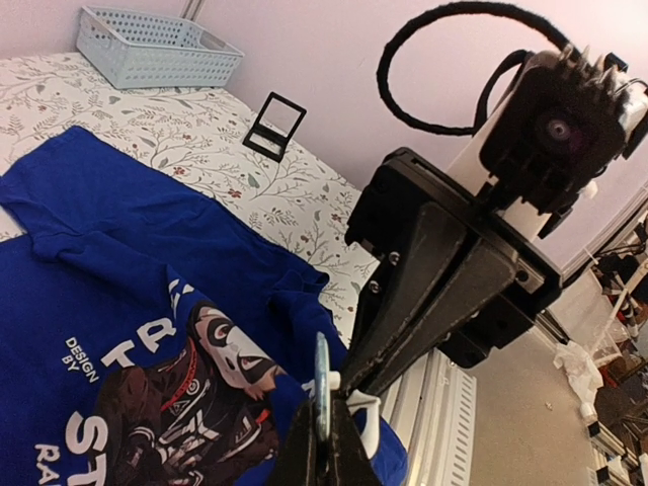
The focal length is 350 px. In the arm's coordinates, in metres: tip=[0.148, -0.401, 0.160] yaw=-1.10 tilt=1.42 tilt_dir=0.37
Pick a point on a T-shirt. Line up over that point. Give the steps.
T-shirt: at (145, 301)
Spot straight below the gripper: (194, 484)
Gap right in the image ≈ -0.071 m
Gap up in the image ≈ 0.121 m
Image right, in the arm's axes = (cos(yaw), sin(yaw)) = (cos(-1.10), sin(-1.10)) = (0.454, -0.891)
Image up, in the arm's axes = (-sin(yaw), cos(yaw)) = (0.891, 0.454)
Move = gap right × image right + gap up × image up = -0.071 × (0.454, -0.891) + 0.121 × (0.891, 0.454) = (0.076, 0.118) m
Target = tip + move = (0.148, -0.401) + (0.076, 0.118) = (0.224, -0.283) m
Length of the move = √(0.076² + 0.118²) = 0.140 m
Lined up before moving (within 0.02 m)? 0.140 ≥ 0.02, so no
